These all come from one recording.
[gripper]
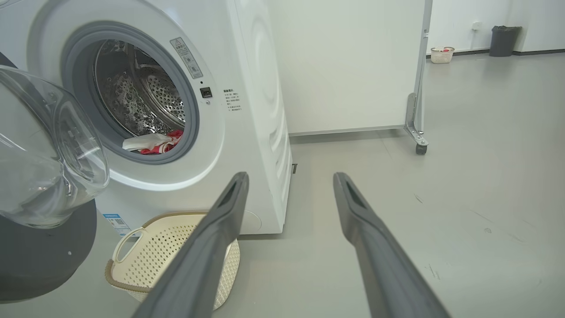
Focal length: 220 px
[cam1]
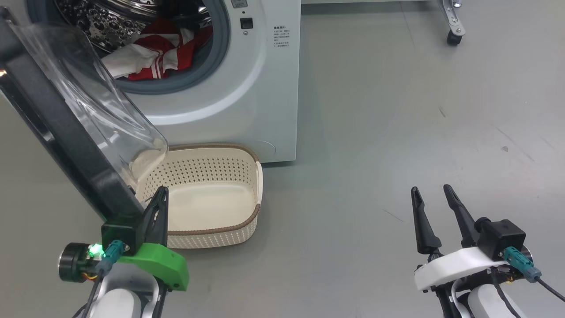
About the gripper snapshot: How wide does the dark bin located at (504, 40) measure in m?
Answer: My estimate is 0.23 meters.
